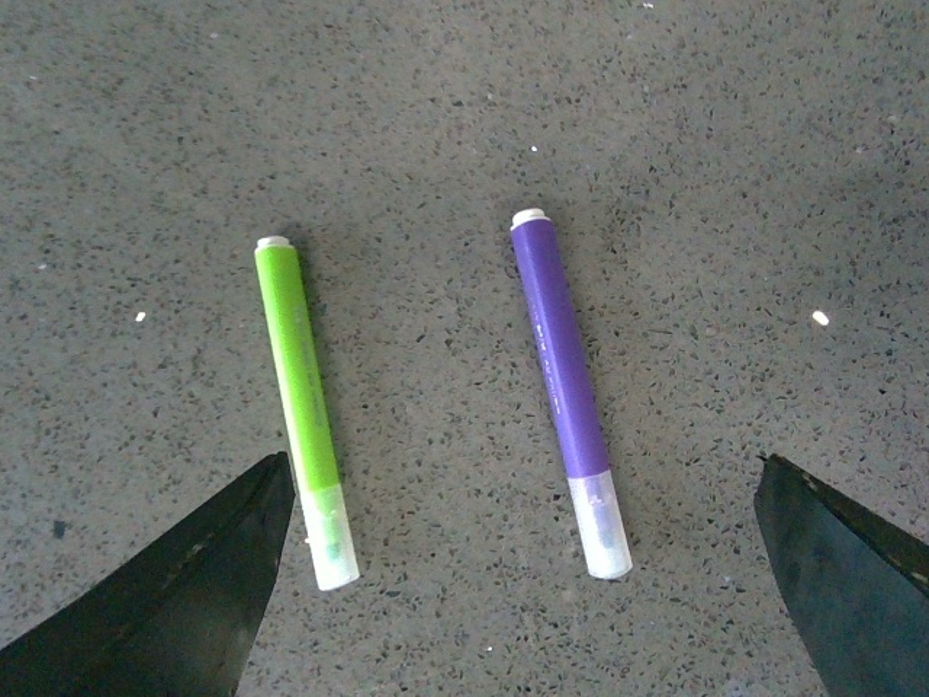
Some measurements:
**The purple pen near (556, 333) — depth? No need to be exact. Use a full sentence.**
From the viewpoint of this photo, the purple pen near (556, 333) is 20 cm away.

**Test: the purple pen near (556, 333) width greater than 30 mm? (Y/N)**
N

